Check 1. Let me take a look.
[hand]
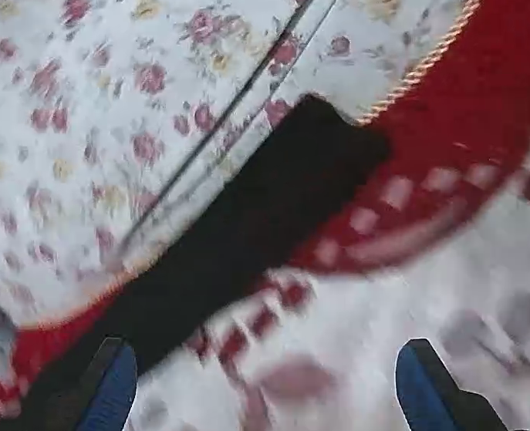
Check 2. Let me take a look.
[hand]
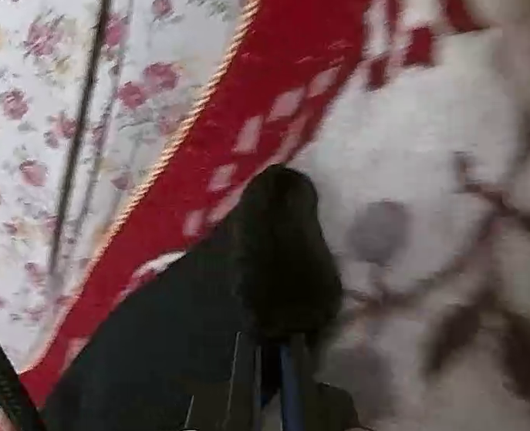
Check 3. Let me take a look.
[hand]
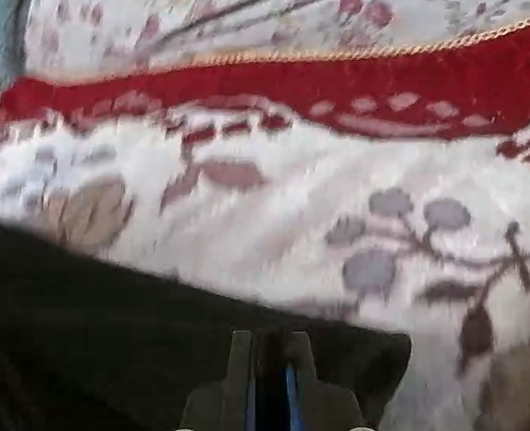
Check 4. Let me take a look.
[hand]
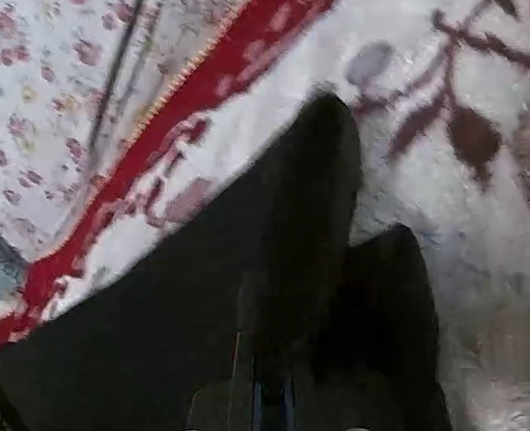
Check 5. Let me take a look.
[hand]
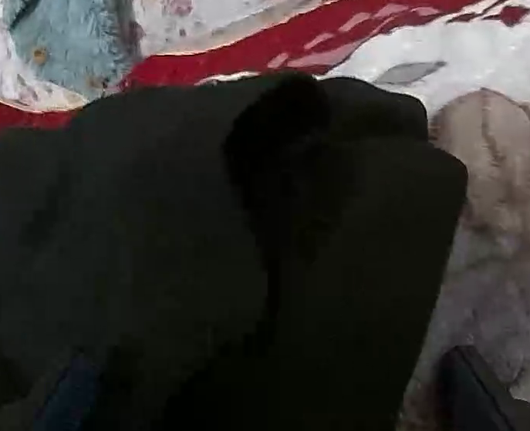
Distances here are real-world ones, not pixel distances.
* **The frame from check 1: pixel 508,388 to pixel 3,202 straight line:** 0.508 metres.
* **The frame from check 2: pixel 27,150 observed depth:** 0.364 metres.
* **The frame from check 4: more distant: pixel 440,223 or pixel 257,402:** Pixel 440,223.
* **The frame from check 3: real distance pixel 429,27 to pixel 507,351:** 0.285 metres.
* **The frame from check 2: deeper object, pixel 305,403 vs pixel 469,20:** Pixel 469,20.
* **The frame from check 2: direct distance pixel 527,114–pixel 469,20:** 0.043 metres.
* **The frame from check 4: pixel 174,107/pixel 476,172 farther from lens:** Pixel 174,107.
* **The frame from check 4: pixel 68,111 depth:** 0.463 metres.
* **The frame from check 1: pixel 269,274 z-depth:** 0.338 metres.
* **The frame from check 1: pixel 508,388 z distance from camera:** 0.189 metres.
